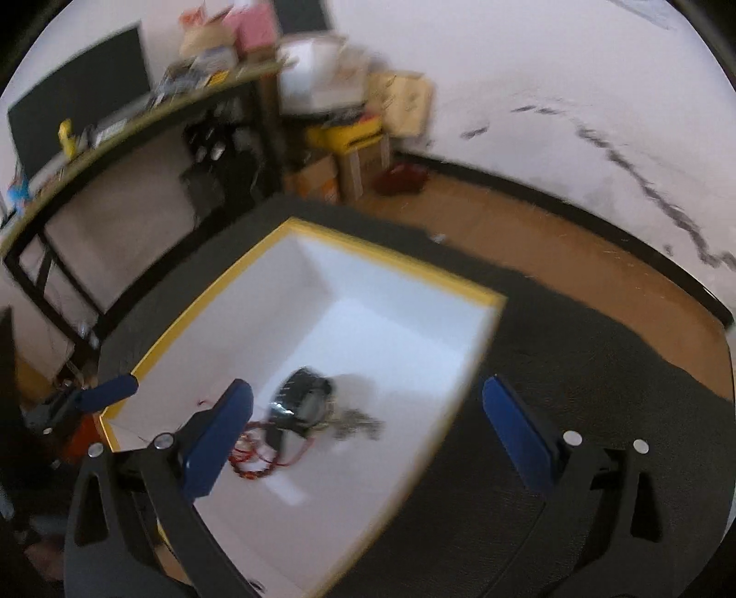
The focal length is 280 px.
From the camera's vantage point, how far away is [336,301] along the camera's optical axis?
14.05 inches

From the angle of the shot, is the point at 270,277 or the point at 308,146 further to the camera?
the point at 308,146

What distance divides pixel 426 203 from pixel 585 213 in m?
0.847

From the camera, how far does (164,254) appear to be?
43.06 inches

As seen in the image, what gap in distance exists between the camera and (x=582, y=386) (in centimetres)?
25.2

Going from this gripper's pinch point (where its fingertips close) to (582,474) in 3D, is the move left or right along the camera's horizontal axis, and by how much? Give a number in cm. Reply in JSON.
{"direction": "right", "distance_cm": 5.4}

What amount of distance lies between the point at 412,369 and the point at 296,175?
100.8 centimetres

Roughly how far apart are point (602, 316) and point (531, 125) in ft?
3.808

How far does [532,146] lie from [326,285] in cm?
131.3

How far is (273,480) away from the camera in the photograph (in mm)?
224

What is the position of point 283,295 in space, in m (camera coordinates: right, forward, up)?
(-0.110, 0.349, 0.008)

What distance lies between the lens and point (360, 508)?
0.205 meters

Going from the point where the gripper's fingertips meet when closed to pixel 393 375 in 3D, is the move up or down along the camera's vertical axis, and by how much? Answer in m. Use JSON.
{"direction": "down", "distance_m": 0.041}

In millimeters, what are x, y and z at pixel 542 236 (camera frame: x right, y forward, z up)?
(796, 1103, 299)

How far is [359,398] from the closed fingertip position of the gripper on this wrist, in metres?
0.161

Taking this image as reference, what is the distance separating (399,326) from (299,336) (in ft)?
0.389

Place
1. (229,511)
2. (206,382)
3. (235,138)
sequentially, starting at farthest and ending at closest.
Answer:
(235,138) → (206,382) → (229,511)

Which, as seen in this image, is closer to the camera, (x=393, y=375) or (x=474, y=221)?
(x=393, y=375)

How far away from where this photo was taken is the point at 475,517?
0.620 ft

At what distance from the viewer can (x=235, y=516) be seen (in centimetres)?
19.5

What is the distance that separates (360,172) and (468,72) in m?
0.769

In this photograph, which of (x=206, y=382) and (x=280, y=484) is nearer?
(x=280, y=484)

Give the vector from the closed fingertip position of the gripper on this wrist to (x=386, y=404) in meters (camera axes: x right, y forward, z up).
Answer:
(0.016, 0.141, -0.067)

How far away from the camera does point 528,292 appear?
1.143ft

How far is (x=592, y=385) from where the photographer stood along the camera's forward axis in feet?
0.819

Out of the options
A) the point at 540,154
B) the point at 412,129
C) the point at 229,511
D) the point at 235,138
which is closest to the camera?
the point at 229,511

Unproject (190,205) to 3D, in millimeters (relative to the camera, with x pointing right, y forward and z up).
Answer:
(-858, 1093, 457)
